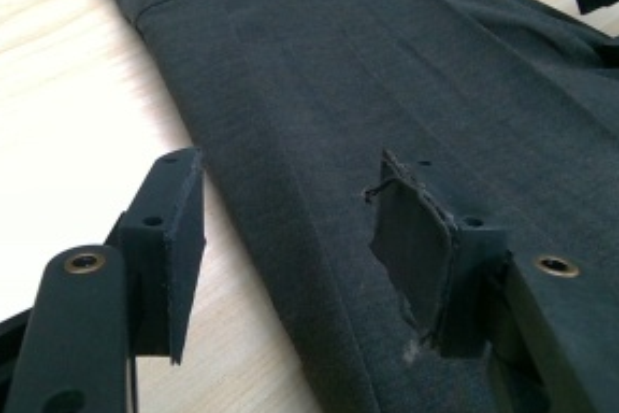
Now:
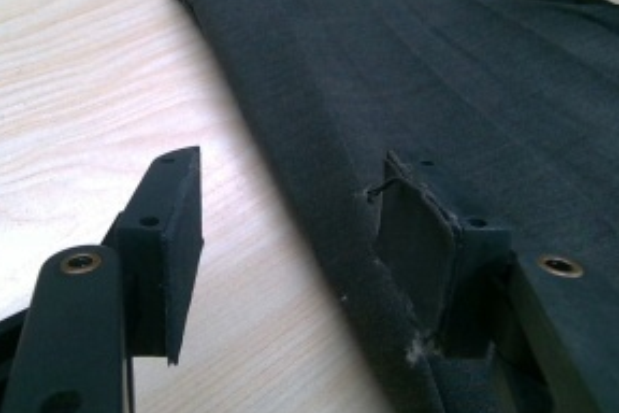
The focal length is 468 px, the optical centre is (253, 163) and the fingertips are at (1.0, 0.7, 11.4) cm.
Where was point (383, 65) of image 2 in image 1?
[345, 92]
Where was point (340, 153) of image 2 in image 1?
[295, 200]
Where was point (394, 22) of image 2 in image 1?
[359, 38]
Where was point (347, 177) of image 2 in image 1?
[302, 226]
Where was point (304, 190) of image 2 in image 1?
[260, 238]
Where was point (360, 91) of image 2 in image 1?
[319, 123]
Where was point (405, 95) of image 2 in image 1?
[367, 126]
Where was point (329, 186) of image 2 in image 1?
[285, 235]
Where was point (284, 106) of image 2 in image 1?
[238, 146]
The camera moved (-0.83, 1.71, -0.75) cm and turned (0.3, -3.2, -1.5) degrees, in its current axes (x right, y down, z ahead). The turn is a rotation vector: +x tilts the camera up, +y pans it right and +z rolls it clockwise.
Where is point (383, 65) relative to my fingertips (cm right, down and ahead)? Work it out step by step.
In image 1: (345, 92)
Lens distortion: small
Without the rotation = (345, 92) rotated by (-0.3, 3.2, 1.5) degrees = (374, 96)
Parallax in y = 96 - 65 = 31 px
Pixels from centre = 96 - 163 = -67 px
Depth = (focal length × move down - pixels from centre × move ahead) / parallax = (468 × 1.71 - (-67) × (-0.75)) / 31 = (800.28 - 50.25) / 31 = 750.03 / 31 = 24.2 cm
Right of the camera = (x - centre x) × depth / focal length = (383 - 253) × 24.2 / 468 = 6.7 cm
Down from the camera = (y - centre y) × depth / focal length = (65 - 163) × 24.2 / 468 = -5.1 cm
Offset = (right, down, depth) - fingertips = (6.7, -5.1, 24.2) - (1.0, 0.7, 11.4) = (5.7, -5.8, 12.8) cm
Between the fingers? no
